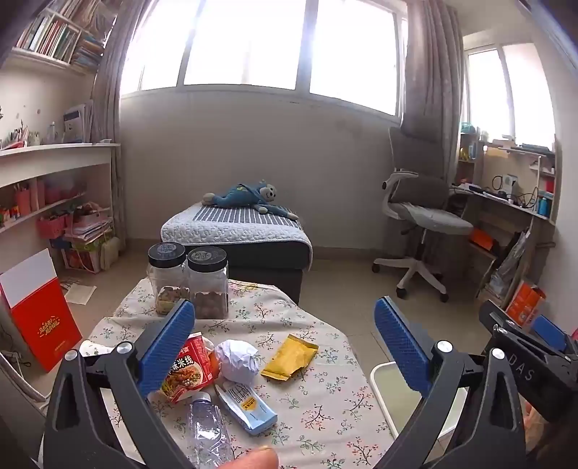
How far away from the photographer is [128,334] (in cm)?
38.6

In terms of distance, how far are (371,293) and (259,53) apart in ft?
5.34

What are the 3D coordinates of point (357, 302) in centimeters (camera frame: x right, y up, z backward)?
(37.6, -32.8, -107.1)

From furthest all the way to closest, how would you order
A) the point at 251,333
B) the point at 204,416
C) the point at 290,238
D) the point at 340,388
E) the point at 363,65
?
the point at 363,65, the point at 290,238, the point at 251,333, the point at 340,388, the point at 204,416

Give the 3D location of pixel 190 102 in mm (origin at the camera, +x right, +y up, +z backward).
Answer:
(-566, 828, -1078)

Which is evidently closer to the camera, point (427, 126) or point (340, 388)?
point (340, 388)

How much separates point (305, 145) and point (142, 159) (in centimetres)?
103.3

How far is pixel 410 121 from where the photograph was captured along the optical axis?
3.942ft

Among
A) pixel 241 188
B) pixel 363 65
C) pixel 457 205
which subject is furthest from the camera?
pixel 457 205

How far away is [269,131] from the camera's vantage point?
1.22 m

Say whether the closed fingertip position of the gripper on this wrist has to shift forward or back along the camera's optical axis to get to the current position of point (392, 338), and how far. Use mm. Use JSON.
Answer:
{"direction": "back", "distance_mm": 42}

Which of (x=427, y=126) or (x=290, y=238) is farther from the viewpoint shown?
(x=427, y=126)

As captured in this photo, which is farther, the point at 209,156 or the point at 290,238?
the point at 209,156

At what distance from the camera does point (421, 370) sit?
0.207ft

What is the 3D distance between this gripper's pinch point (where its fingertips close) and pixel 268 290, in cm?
51.1

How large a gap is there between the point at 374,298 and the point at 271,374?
0.91 meters

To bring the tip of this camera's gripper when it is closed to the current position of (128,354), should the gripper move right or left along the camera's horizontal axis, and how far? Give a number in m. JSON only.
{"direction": "left", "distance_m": 0.058}

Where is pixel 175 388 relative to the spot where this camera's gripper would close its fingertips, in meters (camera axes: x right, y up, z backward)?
(-0.166, -0.192, -0.122)

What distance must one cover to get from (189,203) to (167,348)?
1356 mm

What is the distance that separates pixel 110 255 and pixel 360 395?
1.41 m

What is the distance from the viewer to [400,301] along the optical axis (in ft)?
3.58

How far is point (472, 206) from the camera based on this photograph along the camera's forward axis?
1.19 metres

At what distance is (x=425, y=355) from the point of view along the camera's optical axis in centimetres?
6.5

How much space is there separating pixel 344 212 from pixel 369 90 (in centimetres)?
91.8

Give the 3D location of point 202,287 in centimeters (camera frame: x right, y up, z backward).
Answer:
(-18.2, -10.8, -46.6)

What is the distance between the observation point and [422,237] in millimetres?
1239

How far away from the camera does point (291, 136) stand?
4.105 ft
